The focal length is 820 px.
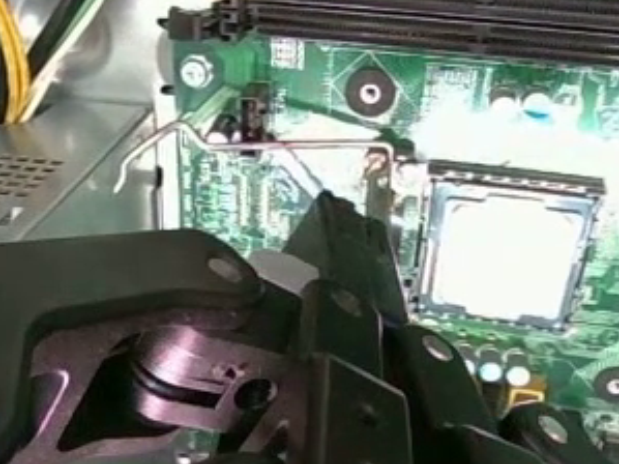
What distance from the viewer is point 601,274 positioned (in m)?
0.213

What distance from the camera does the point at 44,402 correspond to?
0.094m

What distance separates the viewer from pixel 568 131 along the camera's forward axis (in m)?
0.199

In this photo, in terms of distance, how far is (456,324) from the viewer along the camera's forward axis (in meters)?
0.226

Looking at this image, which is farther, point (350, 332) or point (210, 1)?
point (210, 1)

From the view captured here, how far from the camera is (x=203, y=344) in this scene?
0.109 m

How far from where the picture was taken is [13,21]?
0.179 m

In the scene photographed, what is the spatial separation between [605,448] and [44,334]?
0.196 m

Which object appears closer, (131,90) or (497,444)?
(497,444)

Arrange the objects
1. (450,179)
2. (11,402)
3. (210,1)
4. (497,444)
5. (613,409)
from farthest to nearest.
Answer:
(613,409) → (450,179) → (210,1) → (497,444) → (11,402)

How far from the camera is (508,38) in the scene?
0.611 ft

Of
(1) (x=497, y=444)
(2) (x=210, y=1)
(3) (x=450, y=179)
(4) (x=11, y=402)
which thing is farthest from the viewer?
(3) (x=450, y=179)

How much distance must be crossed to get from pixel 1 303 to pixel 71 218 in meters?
0.097

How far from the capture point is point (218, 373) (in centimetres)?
11.2

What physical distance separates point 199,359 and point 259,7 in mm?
107

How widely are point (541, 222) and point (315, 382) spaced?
12.4 centimetres

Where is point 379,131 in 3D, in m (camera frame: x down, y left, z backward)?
(-0.024, -0.017, -0.207)

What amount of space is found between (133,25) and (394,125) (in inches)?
2.84

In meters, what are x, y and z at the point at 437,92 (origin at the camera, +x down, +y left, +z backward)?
(-0.033, -0.030, -0.200)

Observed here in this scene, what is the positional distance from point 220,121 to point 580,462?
0.418ft

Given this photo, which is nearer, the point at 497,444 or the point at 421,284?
the point at 497,444

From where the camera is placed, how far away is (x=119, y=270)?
0.330ft

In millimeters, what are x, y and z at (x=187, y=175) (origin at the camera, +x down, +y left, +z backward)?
(-15, 33, -222)
